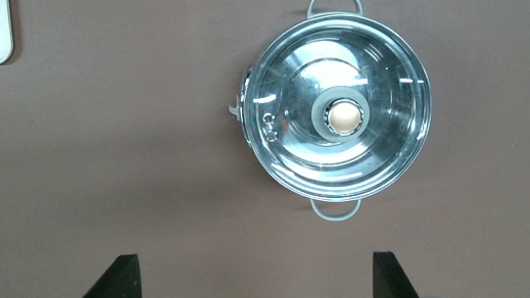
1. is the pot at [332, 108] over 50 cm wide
Nope.
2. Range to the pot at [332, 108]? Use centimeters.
Roughly 46.7 cm.
